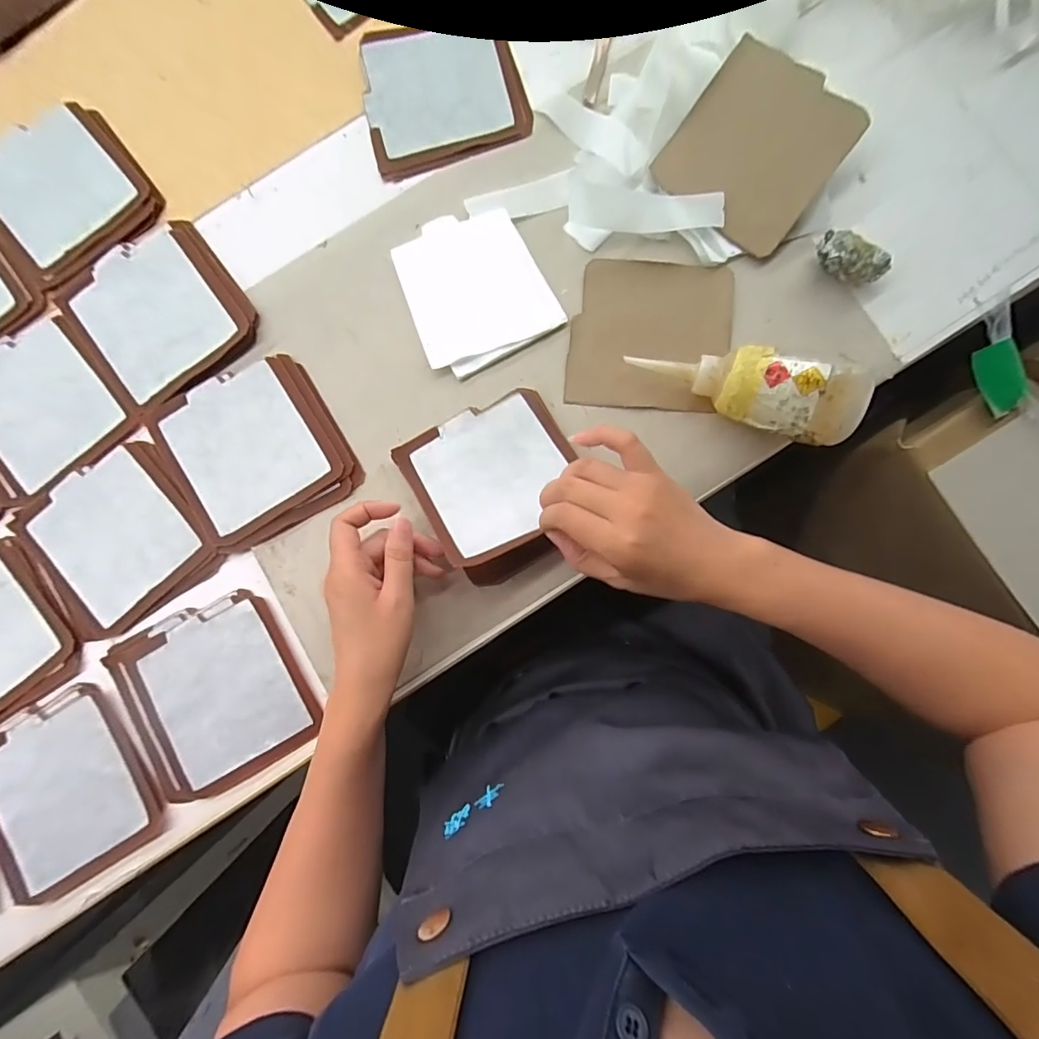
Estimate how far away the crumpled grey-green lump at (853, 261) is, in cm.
38.9
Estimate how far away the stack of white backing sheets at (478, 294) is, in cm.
40.5
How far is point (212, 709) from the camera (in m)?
0.39
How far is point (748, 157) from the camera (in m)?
0.39
